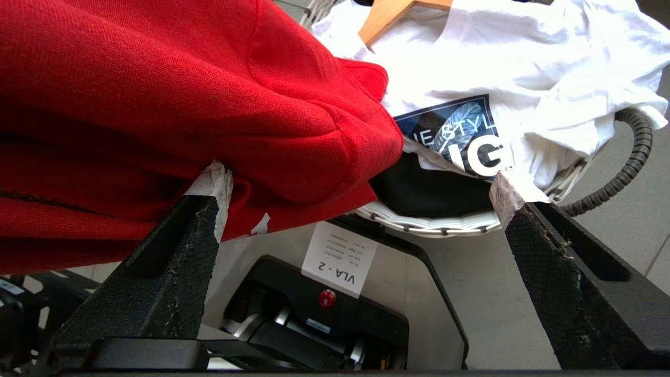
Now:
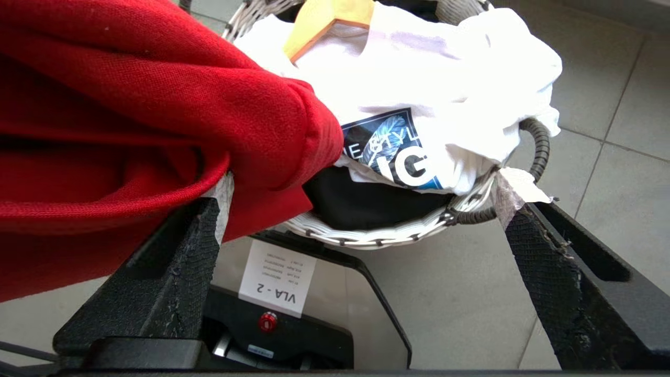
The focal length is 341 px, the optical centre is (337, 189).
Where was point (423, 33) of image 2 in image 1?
[510, 14]
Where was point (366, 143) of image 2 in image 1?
[438, 129]
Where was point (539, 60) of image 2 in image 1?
[646, 42]
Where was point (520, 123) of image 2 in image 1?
[616, 114]
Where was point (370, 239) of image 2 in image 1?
[435, 227]
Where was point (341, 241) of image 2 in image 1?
[405, 227]
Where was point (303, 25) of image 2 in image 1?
[380, 9]
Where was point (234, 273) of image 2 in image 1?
[297, 250]
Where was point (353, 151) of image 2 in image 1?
[424, 137]
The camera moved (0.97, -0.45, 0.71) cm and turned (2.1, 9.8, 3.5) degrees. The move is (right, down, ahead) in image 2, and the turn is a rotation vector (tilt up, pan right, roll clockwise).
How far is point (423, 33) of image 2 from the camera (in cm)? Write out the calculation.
Same point in image 1: (510, 14)
Lens distortion: small
Without the rotation = (510, 14) rotated by (-2.1, -9.8, -3.5) degrees = (430, 32)
Parallax in x = 430 - 423 = 7 px, too small to triangulate
Estimated depth: about 39.1 cm
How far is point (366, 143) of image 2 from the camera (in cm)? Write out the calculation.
Same point in image 1: (438, 129)
Lens distortion: small
Without the rotation = (438, 129) rotated by (-2.1, -9.8, -3.5) degrees = (373, 140)
Parallax in x = 373 - 366 = 7 px, too small to triangulate
Estimated depth: about 39.8 cm
